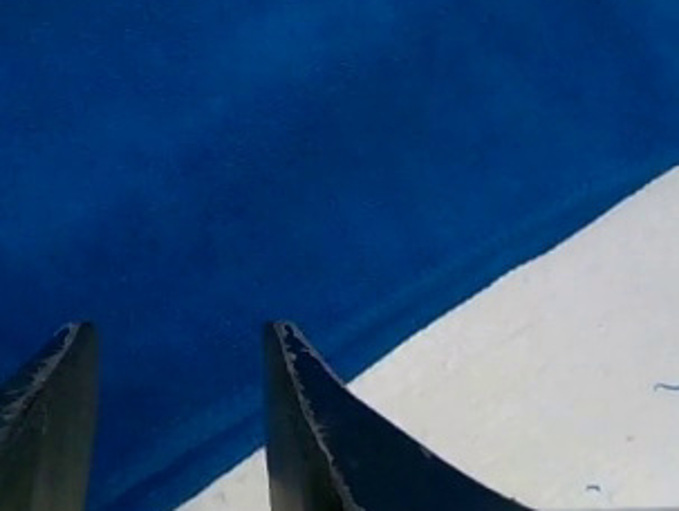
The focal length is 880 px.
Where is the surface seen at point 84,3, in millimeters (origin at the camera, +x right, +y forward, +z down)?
(-61, 201, -61)

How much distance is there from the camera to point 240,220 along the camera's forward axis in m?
0.22

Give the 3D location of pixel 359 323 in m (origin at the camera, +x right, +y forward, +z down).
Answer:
(0.005, 0.240, 0.018)

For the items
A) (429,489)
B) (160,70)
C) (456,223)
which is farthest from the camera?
(456,223)

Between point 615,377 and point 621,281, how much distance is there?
0.03 meters

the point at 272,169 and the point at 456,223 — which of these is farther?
the point at 456,223

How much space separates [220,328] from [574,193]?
4.52 inches

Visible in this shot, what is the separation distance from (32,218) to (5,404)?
0.11 m

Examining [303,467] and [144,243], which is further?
[144,243]

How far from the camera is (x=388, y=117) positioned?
9.36 inches

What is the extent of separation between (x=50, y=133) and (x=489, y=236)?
0.415ft

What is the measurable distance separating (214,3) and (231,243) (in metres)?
0.06

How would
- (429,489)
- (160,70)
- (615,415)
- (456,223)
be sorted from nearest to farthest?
(429,489) < (160,70) < (456,223) < (615,415)

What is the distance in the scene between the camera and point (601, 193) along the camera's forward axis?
0.891 ft

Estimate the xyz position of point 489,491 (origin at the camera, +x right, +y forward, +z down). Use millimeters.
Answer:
(13, 84, 22)

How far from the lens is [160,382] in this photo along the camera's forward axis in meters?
0.22

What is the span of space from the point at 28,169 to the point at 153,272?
4.0 cm

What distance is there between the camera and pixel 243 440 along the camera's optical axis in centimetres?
22.6

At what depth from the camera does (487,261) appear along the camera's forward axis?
258 mm

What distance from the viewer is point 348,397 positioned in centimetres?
10.9

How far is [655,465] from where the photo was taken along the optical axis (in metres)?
0.29

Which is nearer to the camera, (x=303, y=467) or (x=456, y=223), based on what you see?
(x=303, y=467)

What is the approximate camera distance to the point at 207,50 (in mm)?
215
